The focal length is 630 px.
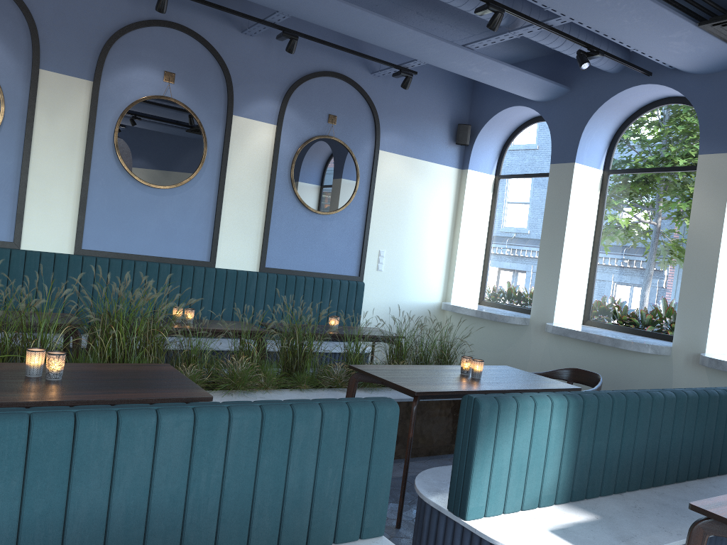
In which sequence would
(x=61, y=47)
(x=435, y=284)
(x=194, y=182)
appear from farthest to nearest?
(x=435, y=284) → (x=194, y=182) → (x=61, y=47)

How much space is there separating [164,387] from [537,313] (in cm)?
477

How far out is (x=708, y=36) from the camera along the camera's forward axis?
15.8 ft

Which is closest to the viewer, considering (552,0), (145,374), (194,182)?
(145,374)

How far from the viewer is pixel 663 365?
18.2ft

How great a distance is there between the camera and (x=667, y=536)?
265 cm

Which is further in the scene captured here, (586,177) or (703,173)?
(586,177)

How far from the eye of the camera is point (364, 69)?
23.1 feet

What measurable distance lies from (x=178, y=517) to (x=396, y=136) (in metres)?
6.03

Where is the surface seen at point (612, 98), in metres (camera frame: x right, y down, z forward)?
(2.47, -1.72, 6.25)

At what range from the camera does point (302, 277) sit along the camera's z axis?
6.77 metres

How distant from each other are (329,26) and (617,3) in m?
2.33

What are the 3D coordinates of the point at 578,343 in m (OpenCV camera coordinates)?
(2.15, 0.71, 6.29)

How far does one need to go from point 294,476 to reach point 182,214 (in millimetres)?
4443

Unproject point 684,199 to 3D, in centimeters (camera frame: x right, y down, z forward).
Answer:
(308, -70, 603)

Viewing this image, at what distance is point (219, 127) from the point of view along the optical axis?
6.18 meters

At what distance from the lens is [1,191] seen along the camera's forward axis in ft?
17.1

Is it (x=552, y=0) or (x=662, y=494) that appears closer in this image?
(x=662, y=494)

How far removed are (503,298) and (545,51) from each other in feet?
9.57

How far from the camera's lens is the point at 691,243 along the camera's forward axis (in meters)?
5.44

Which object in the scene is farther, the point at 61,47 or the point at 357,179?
the point at 357,179

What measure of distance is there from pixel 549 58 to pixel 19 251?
5.64m

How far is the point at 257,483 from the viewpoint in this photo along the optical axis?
79.0 inches
